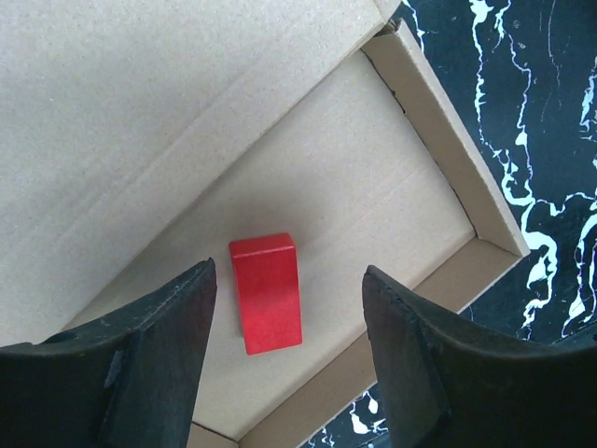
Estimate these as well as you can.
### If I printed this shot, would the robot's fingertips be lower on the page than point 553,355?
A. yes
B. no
B. no

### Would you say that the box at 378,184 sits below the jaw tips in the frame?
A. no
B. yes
A. no

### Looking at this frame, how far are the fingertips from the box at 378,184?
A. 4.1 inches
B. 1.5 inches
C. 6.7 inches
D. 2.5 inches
D. 2.5 inches

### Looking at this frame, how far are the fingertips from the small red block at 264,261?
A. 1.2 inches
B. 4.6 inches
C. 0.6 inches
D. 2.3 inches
C. 0.6 inches

